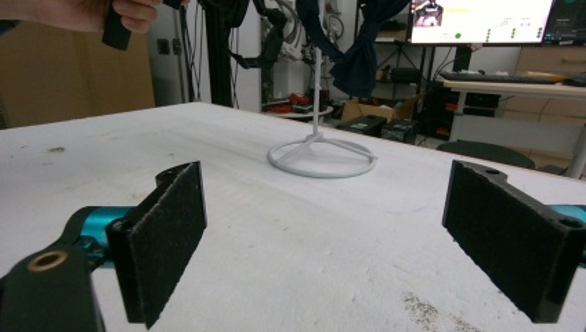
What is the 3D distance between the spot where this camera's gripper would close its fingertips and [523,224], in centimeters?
6.3

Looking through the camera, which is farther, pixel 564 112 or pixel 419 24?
pixel 564 112

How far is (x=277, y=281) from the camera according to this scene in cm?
18.5

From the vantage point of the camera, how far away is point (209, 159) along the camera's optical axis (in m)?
0.375

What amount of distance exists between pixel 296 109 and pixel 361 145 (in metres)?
2.685

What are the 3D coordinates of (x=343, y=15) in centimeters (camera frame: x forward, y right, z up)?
(317.7, 53.4, 158.6)

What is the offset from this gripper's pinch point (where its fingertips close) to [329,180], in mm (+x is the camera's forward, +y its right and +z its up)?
(211, 30, -10)

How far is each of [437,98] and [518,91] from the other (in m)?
1.495

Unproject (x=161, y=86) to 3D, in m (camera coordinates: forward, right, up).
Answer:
(2.346, -1.035, 0.618)

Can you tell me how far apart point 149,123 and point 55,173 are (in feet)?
0.731

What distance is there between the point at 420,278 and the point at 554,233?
0.478 feet

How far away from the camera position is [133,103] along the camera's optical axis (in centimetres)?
195.7

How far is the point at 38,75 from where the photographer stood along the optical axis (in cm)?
156.7

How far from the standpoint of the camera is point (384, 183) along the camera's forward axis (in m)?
0.318

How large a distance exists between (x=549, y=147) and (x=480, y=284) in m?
1.853

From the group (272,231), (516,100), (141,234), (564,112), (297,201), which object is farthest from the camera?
(516,100)

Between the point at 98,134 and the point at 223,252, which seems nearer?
the point at 223,252

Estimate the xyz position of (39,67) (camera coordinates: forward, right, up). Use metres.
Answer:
(1.560, -1.327, 0.514)

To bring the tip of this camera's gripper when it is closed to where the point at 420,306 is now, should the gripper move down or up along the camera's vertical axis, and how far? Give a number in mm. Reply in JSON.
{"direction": "down", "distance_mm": 73}

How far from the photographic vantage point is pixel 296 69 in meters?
3.149

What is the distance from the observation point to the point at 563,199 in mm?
288

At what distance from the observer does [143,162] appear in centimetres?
36.1

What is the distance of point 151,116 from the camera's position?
0.588 metres

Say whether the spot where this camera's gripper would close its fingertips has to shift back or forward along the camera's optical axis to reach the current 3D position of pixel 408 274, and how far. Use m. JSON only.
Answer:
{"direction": "forward", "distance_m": 0.079}

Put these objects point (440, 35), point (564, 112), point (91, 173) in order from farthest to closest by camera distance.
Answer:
1. point (564, 112)
2. point (440, 35)
3. point (91, 173)

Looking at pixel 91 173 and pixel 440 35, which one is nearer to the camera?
pixel 91 173

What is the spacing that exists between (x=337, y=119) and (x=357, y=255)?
121.93 inches
